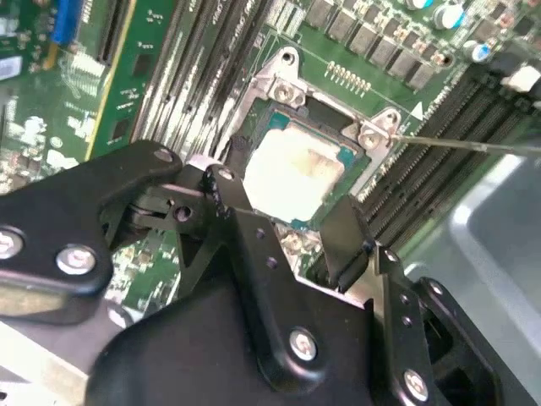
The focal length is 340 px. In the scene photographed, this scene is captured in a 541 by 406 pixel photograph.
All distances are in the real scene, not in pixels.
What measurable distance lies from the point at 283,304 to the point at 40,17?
13.1 centimetres

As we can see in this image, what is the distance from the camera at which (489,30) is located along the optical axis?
0.137 metres

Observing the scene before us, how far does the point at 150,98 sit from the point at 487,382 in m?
0.157

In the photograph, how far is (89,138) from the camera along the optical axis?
0.164 m

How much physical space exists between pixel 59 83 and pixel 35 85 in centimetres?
1.1

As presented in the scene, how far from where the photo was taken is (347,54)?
14.3 cm

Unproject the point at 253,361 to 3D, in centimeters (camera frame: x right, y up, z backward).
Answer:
(-0.3, -2.9, -6.1)

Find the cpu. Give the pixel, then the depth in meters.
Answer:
(296, 173), 0.164 meters

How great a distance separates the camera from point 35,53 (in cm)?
12.5

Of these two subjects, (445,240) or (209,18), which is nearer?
(209,18)

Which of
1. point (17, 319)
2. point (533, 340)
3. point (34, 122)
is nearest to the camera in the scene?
point (17, 319)

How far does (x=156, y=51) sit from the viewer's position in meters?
0.135

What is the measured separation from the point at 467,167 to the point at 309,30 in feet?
0.341

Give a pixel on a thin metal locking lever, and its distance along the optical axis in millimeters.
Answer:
(461, 144), 118 millimeters

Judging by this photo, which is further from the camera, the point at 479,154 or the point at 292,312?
the point at 479,154

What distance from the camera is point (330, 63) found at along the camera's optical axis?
0.474 feet

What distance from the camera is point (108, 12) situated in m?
0.131

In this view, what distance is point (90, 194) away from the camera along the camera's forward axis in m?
0.075

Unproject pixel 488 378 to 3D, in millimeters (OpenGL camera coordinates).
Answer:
(56, -45, -84)
